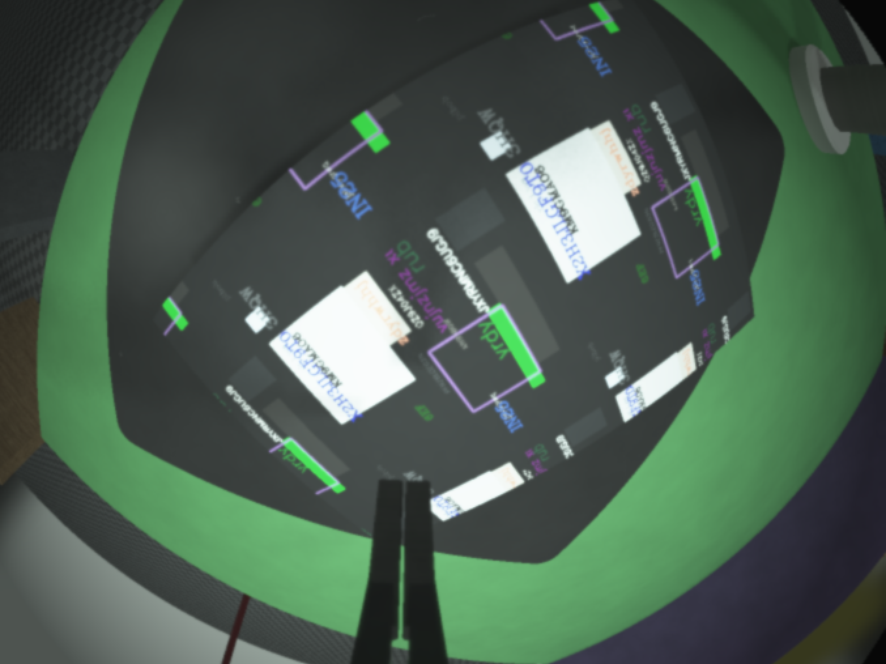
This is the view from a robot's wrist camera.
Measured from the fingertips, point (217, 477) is 17.3cm away.
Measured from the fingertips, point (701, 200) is 15.2cm away.
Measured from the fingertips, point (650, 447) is 18.8cm away.
